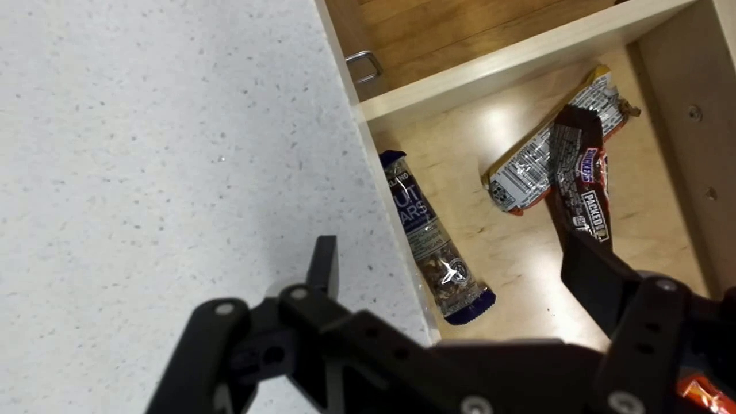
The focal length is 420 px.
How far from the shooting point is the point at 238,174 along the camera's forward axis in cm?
21.8

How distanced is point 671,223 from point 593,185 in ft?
0.275

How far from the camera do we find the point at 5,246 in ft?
0.807

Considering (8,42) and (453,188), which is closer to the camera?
(8,42)

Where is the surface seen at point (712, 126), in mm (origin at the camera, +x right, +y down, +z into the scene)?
(216, -48, 267)

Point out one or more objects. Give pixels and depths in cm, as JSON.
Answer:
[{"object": "nut bar", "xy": [434, 241], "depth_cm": 34.0}, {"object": "white counter", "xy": [173, 144], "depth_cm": 22.3}]

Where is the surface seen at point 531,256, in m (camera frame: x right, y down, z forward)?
(0.130, 0.045, 0.344)

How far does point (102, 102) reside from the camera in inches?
8.99

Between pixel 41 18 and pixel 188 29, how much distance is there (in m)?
0.089

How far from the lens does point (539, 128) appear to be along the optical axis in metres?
0.323

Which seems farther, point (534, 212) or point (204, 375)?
point (534, 212)

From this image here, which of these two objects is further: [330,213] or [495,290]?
[495,290]

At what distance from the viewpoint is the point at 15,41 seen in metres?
0.235

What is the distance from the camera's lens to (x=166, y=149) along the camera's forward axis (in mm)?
224

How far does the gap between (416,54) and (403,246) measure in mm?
902

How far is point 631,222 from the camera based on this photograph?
0.329m

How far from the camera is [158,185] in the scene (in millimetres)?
226

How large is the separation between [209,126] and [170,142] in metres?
0.024
